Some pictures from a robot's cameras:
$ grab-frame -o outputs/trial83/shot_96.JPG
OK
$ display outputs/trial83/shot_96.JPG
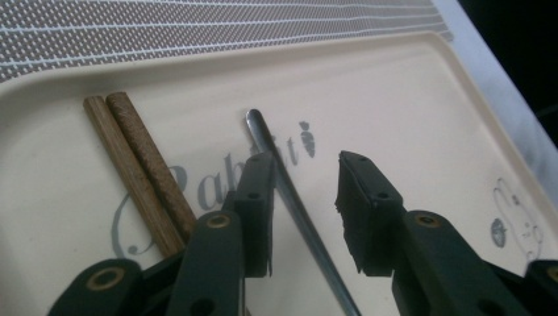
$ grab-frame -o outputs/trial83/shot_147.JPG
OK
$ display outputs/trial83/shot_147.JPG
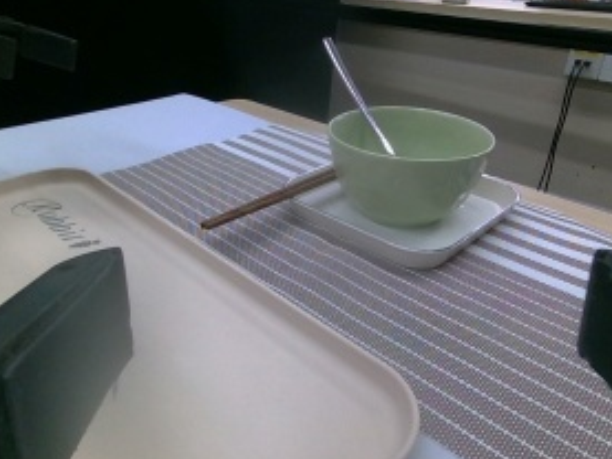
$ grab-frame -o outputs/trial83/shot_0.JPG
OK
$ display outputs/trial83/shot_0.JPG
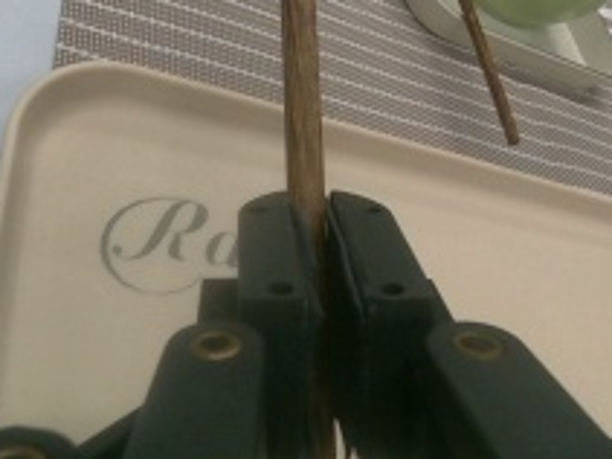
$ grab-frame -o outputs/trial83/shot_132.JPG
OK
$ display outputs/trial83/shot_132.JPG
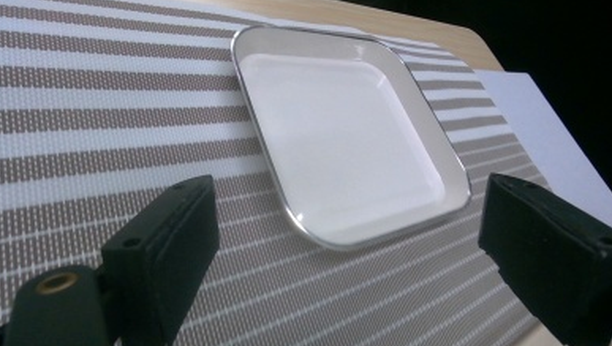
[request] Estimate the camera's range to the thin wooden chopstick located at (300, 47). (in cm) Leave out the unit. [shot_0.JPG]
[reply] 11.1
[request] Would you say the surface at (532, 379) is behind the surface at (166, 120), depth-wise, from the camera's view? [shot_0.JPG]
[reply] no
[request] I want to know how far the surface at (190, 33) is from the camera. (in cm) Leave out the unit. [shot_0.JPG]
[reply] 22.6
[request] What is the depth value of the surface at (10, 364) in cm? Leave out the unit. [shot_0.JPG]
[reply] 13.6
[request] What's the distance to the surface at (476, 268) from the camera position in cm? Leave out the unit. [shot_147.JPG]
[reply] 32.2
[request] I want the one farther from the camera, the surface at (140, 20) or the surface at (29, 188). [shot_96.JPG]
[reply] surface at (140, 20)
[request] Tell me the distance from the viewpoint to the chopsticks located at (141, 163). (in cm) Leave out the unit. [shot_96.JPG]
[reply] 9.5
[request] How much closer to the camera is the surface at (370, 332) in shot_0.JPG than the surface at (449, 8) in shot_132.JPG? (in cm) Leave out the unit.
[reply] 114.4
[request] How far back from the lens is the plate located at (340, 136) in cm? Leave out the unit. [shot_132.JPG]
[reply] 23.0
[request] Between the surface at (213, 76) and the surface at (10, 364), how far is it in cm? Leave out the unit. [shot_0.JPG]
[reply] 12.5
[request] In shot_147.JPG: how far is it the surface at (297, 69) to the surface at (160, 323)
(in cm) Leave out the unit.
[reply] 124.6
